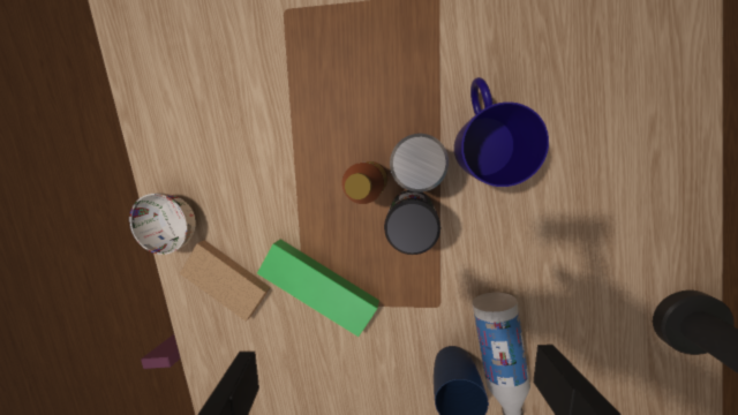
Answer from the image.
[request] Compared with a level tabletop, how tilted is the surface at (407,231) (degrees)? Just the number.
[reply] 0
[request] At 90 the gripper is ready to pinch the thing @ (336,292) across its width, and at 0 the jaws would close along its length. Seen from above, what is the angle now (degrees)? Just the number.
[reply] 32
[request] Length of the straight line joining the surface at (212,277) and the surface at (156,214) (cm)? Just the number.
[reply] 14.3
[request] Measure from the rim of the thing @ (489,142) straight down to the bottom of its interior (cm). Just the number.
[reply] 10.5
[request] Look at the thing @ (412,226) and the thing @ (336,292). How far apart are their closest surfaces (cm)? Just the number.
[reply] 11.9
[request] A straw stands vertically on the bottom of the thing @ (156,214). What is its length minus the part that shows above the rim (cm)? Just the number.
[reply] 4.0
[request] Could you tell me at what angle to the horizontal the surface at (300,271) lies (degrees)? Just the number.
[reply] 0
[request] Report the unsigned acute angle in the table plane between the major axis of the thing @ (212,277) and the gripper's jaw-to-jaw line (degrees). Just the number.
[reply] 36
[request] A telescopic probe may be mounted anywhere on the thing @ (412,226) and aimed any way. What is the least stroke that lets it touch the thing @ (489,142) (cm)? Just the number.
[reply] 5.8
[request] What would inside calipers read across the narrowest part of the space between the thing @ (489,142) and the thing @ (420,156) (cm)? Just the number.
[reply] 1.7
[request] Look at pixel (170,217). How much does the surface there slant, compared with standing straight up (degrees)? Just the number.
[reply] 90
